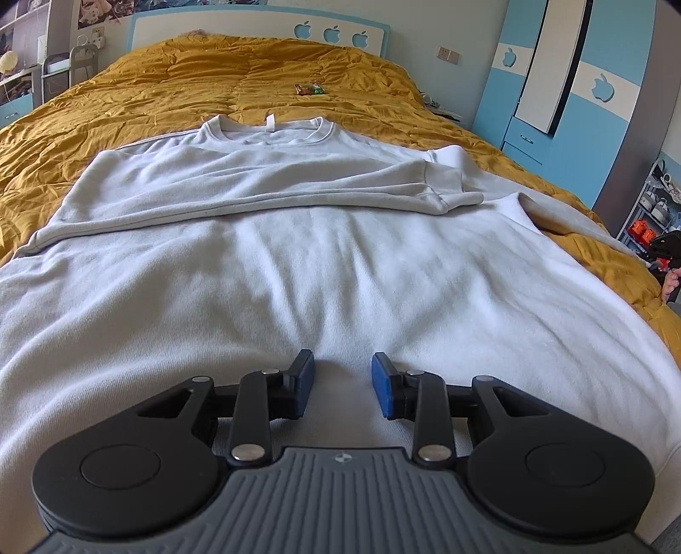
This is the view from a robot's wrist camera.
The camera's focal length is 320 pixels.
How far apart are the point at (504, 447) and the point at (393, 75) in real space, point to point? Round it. Approximately 69 inches
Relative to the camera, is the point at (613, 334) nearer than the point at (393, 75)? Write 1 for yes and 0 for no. 1
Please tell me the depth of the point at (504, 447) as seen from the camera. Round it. Approximately 2 inches
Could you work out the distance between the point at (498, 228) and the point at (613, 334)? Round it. Approximately 6 inches
